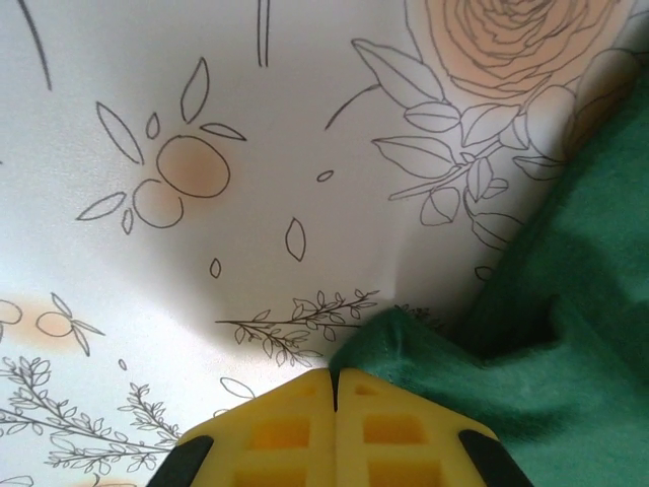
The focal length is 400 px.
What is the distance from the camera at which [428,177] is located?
0.080 metres

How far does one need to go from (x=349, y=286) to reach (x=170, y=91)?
2.09 inches

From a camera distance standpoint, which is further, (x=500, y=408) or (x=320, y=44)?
(x=500, y=408)

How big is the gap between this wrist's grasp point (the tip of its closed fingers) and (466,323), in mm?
37

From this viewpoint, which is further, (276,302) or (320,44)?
(276,302)

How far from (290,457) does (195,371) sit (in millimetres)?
46

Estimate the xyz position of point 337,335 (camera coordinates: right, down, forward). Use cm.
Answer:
(0.2, 2.2, 9.7)

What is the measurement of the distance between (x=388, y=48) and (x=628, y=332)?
8.8cm

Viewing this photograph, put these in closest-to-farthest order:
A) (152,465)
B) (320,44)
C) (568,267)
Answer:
(320,44) → (568,267) → (152,465)

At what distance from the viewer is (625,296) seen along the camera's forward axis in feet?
0.302

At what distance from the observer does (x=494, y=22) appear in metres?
0.067

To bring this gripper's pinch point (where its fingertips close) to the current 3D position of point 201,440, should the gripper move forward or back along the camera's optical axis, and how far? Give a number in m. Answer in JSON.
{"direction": "back", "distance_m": 0.031}

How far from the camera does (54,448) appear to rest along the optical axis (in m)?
0.101

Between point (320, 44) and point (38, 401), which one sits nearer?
point (320, 44)

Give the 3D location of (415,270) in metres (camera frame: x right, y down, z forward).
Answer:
(0.020, 0.006, 0.092)

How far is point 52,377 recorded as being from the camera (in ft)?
0.293

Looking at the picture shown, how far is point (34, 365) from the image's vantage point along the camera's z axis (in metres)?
0.087

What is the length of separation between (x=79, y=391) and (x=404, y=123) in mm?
95

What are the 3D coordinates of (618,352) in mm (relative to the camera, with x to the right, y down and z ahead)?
(71, 26, 95)

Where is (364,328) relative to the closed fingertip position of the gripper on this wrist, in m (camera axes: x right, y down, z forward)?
(0.007, -0.014, 0.004)

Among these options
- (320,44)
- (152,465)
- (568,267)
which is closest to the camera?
(320,44)

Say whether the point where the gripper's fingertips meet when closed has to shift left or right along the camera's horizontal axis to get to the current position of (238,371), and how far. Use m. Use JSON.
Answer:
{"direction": "left", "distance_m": 0.024}

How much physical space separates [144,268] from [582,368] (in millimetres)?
99

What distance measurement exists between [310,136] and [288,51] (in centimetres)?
1.5

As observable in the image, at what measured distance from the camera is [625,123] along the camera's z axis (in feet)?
0.248

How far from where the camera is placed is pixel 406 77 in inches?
2.73

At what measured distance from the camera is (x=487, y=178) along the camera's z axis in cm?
8.2
